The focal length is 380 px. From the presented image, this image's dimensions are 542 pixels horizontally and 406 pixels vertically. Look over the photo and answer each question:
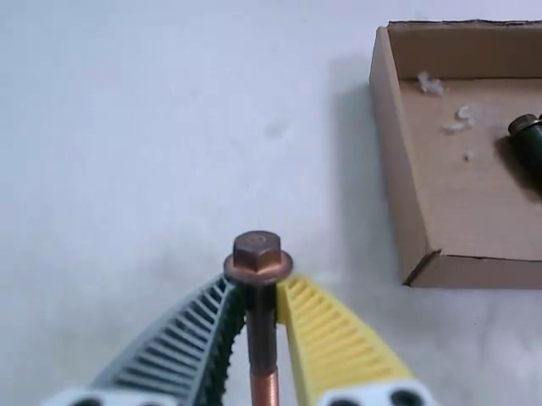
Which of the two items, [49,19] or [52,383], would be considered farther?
[49,19]

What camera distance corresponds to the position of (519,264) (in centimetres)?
18.6

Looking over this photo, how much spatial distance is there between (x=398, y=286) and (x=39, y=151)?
278 mm

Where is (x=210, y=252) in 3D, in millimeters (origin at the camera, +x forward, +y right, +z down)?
(238, -38, 30)

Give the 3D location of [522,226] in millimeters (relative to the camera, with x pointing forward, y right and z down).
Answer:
(229, 150, 13)

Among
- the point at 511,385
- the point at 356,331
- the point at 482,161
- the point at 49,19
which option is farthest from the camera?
the point at 49,19

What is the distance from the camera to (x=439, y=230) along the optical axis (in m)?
0.230

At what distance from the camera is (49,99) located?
327 millimetres

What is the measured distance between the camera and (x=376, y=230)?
238 millimetres

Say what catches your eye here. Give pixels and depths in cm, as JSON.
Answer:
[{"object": "copper bolt", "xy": [259, 260], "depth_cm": 12.0}]

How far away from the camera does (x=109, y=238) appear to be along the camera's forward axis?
0.249 metres

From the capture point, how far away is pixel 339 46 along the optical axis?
33.4 cm

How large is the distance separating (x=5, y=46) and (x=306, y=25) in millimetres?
293

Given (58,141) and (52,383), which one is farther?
(58,141)

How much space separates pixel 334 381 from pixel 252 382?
0.215 ft

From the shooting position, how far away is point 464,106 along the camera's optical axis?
0.924 feet

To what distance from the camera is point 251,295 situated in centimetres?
12.3

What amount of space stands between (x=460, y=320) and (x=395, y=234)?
2.29 inches
